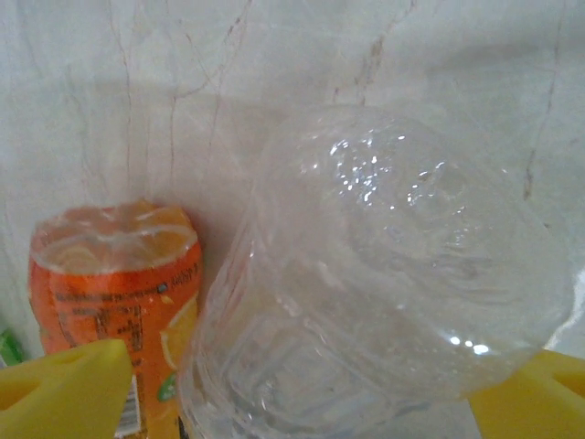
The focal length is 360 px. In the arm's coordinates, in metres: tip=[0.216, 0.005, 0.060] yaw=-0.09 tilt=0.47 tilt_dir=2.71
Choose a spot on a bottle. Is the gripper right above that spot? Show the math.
Bottle: at (387, 283)
Going straight down, the gripper lands at: (334, 299)
Gap right in the image ~ 0.016 m
Gap up in the image ~ 0.008 m
Image right, in the arm's axes = (cos(yaw), sin(yaw)) = (cos(-0.09), sin(-0.09)) = (0.996, -0.090)
Image up, in the arm's axes = (-sin(yaw), cos(yaw)) = (0.090, 0.996)
Move = gap right * image right + gap up * image up = 0.016 * (0.996, -0.090) + 0.008 * (0.090, 0.996) = (0.017, 0.007) m
New position = tip + move = (0.216, 0.005) + (0.017, 0.007) = (0.233, 0.012) m
Distance to move = sqrt(0.017**2 + 0.007**2) = 0.018 m
Lined up (within 0.02 m)? 0.018 < 0.02, so yes
